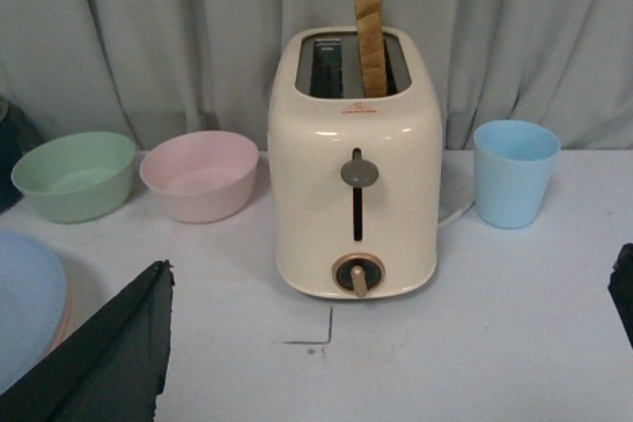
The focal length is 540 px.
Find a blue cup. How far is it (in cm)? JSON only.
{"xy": [498, 142], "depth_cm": 52.4}
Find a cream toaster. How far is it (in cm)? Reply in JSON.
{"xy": [355, 160], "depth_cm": 35.6}
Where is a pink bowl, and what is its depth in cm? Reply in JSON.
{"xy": [198, 173], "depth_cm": 59.5}
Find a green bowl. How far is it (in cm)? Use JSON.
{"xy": [75, 177], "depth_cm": 59.0}
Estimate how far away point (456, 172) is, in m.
0.59
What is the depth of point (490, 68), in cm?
55.6
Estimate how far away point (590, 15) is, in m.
0.52
